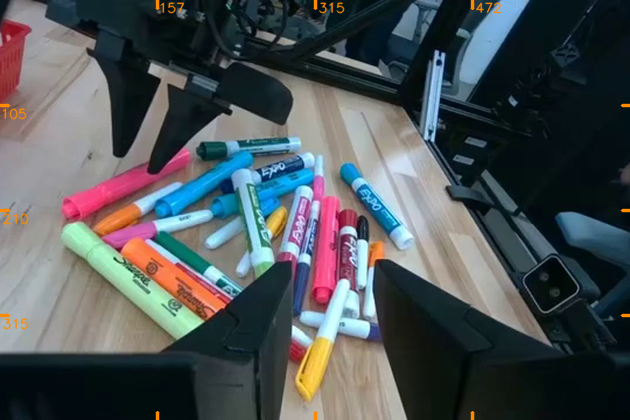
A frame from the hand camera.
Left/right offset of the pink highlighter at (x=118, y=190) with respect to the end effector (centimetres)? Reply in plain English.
From here, 15.2 cm left.
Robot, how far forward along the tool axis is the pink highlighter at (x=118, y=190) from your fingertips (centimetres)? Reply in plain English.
Close to 18.1 cm.
